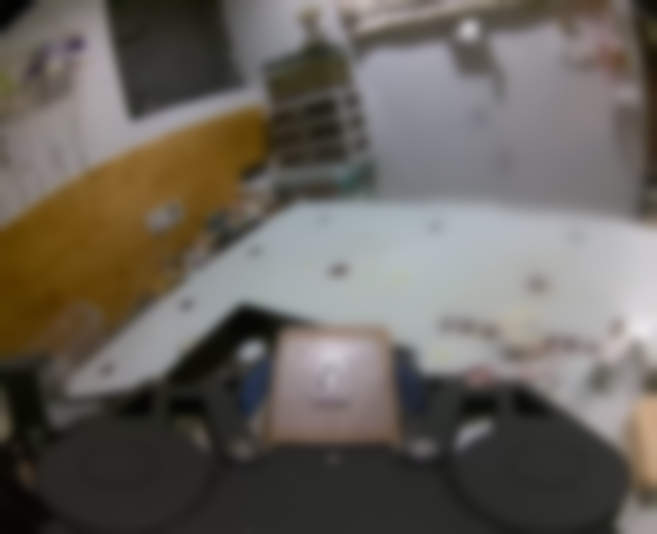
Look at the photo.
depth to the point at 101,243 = 32.6 inches
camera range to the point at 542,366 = 9.2 inches
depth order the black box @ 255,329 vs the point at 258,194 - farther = The point at 258,194
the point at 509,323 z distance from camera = 10.6 inches
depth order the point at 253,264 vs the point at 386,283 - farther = The point at 253,264
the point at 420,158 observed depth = 43.2 inches
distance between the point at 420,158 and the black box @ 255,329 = 40.9 inches
